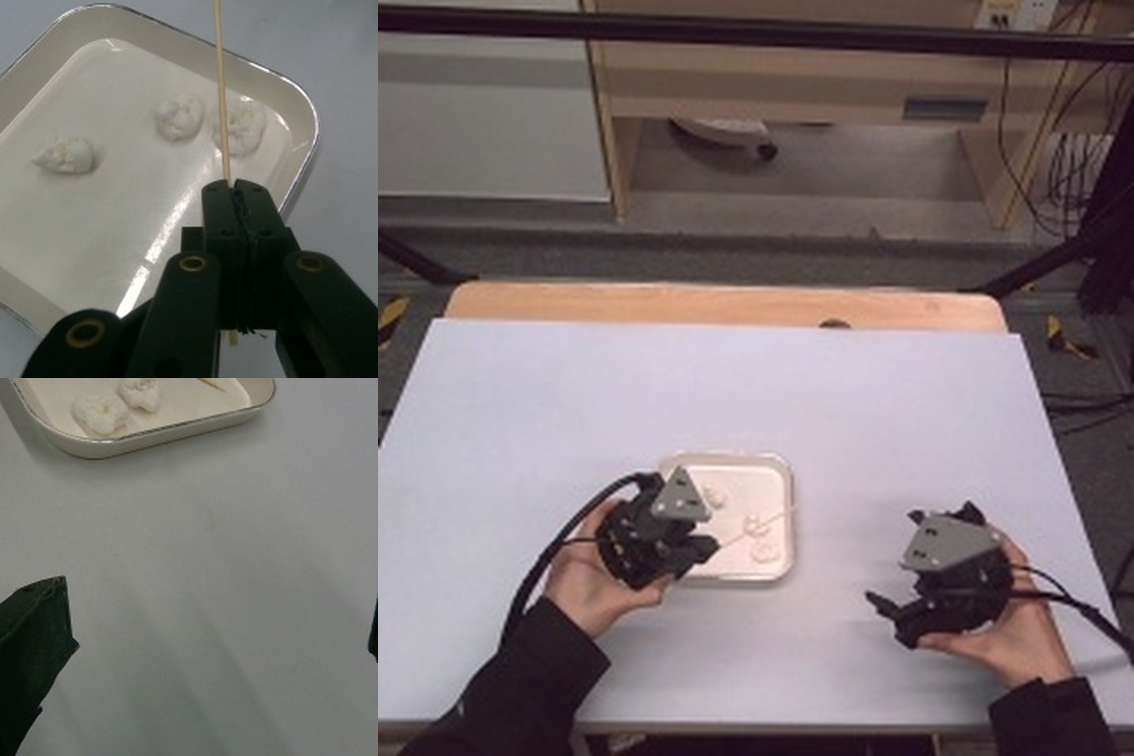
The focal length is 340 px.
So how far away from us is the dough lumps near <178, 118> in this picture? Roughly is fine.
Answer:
About 163 mm.
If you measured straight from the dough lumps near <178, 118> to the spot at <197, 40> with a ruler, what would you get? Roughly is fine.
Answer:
About 44 mm.
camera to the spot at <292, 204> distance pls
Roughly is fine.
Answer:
About 158 mm.
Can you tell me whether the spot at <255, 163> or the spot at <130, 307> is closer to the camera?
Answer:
The spot at <130, 307>.
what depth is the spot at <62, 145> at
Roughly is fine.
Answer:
About 160 mm.
